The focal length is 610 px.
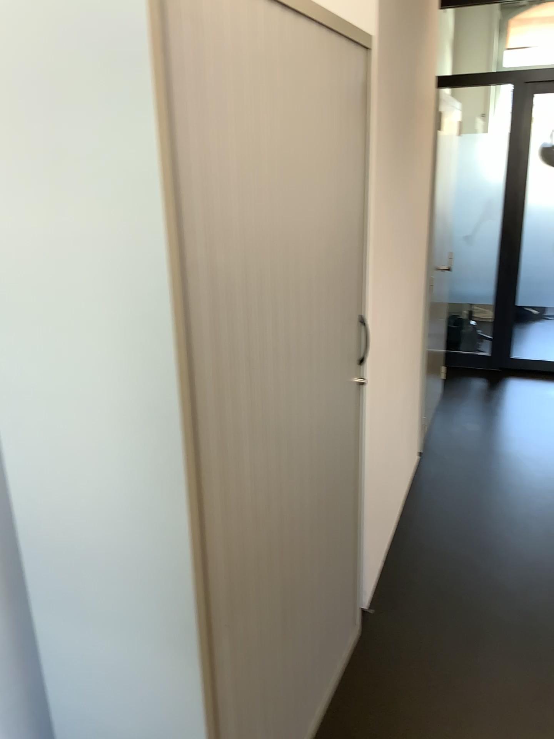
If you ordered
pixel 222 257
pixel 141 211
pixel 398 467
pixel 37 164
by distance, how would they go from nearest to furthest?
pixel 141 211 < pixel 37 164 < pixel 222 257 < pixel 398 467

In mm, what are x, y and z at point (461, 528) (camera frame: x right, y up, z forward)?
(834, -749, 2760)

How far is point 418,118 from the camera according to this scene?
2.62m

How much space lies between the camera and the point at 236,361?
1.13m

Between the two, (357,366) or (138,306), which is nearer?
(138,306)

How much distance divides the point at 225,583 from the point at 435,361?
3.54 m

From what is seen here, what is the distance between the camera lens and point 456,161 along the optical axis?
4.52 m

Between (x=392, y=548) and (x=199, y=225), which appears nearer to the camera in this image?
(x=199, y=225)

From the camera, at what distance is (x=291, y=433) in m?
1.41

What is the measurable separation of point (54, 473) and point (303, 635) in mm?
893

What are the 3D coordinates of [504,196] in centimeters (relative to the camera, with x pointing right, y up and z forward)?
(166, 119, 445)

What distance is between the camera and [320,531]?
5.54 ft

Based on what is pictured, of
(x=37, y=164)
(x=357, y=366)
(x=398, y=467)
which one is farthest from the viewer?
(x=398, y=467)

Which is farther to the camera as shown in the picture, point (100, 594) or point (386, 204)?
point (386, 204)

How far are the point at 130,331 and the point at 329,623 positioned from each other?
51.2 inches

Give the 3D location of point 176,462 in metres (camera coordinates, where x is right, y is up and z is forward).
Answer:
(-0.16, -0.16, 1.00)

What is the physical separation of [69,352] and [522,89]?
4257 mm

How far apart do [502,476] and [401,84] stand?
2.04 meters

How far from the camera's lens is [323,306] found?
151 centimetres

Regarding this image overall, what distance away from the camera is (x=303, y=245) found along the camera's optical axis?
136cm

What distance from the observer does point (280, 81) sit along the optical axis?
3.84ft

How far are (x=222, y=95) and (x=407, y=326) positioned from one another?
1.92 m

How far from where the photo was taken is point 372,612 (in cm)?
226
